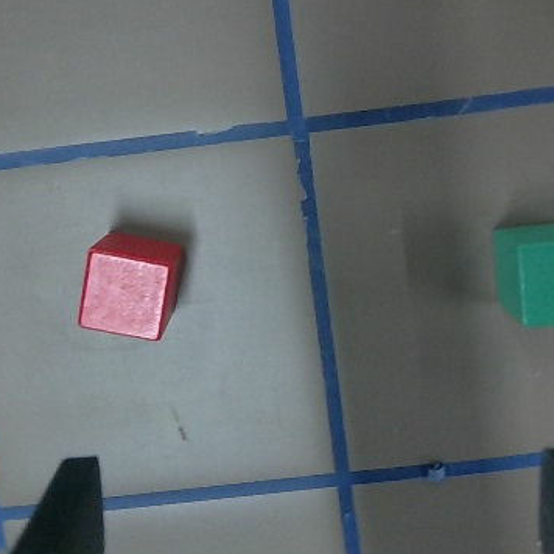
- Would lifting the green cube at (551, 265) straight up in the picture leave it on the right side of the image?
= yes
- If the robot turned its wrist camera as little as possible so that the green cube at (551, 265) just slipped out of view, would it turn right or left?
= left
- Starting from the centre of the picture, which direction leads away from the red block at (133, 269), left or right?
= right
